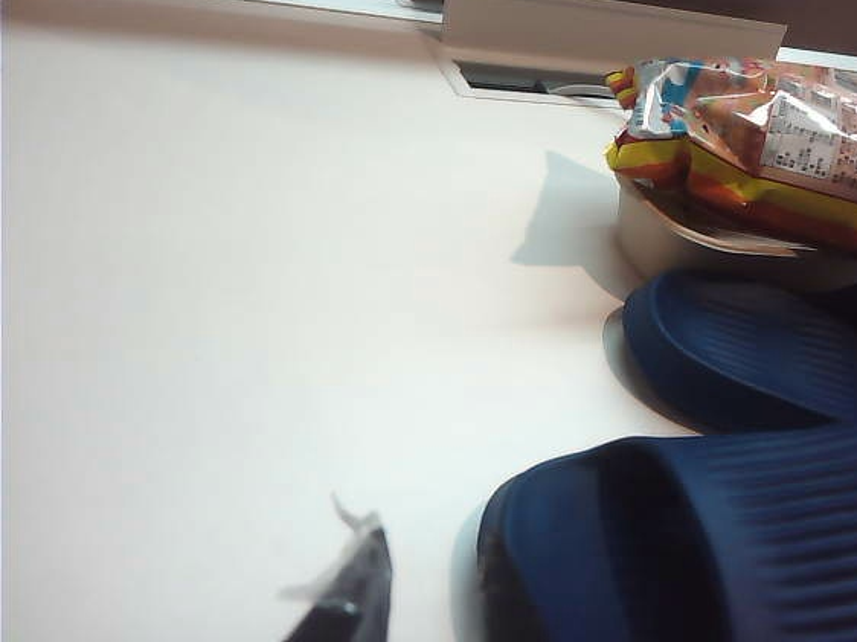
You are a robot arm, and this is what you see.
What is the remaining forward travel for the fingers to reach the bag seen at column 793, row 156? Measured along the approach axis, the fingertips are short of the bag seen at column 793, row 156 by 0.245 m.
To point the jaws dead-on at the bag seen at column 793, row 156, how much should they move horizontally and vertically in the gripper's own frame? The sideways and vertical offset from the gripper's axis to the bag seen at column 793, row 156 is 0.142 m right and 0.027 m down.
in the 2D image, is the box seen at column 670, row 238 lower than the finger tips No.
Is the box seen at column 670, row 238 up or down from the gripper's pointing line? To aim directly at the box seen at column 670, row 238, the end effector must shift, in its own frame, down.
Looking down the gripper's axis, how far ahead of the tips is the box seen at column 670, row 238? The remaining forward travel before the fingers are even with the box seen at column 670, row 238 is 0.244 m.
